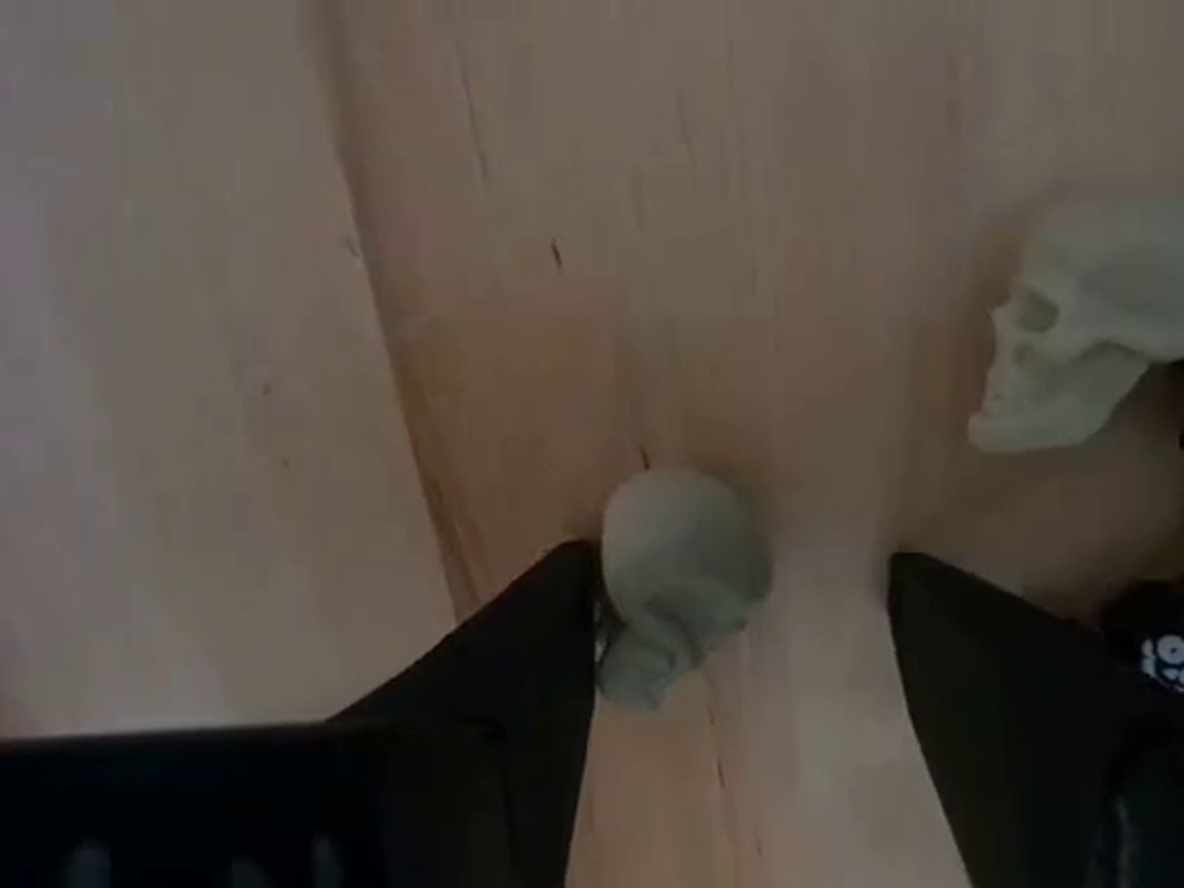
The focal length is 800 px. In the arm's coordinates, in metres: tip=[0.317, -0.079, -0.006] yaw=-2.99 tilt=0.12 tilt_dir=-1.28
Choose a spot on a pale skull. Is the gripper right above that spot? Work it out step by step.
Pale skull: pixel (674, 573)
Where the gripper would land: (785, 590)
Gap right in the picture ≈ -0.014 m
Gap up in the picture ≈ 0.007 m
Picture right, in the arm's axes = (cos(yaw), sin(yaw)) = (cos(-2.99), sin(-2.99)) = (-0.989, -0.151)
Picture up, in the arm's axes = (-sin(yaw), cos(yaw)) = (0.151, -0.989)
Move = gap right * picture right + gap up * picture up = -0.014 * (-0.989, -0.151) + 0.007 * (0.151, -0.989) = (0.015, -0.005) m
Target = tip + move = (0.317, -0.079) + (0.015, -0.005) = (0.332, -0.084) m
Length of the move = sqrt(0.015^2 + (-0.005)^2) = 0.016 m
Lined up (within 0.02 m)? 0.016 < 0.02, so yes
